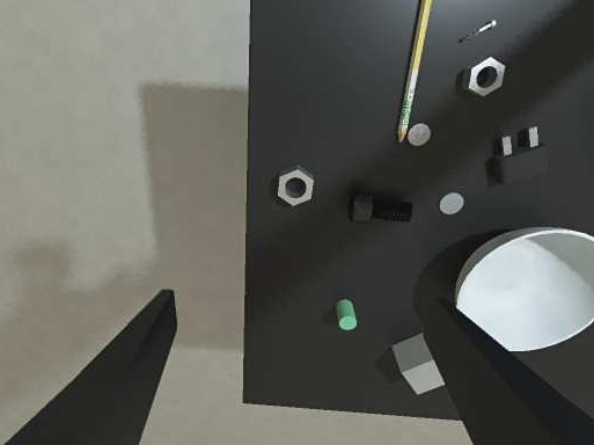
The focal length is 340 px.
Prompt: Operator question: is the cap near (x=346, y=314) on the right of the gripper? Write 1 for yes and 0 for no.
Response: 1

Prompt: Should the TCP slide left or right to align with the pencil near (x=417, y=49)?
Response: Right

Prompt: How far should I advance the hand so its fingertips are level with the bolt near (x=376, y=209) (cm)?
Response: 21.6 cm

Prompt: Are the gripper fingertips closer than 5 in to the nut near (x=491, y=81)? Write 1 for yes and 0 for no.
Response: 0

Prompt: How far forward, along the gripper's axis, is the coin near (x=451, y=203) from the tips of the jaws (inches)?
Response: 9.2 in

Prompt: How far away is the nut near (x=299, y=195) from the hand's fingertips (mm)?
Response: 235 mm

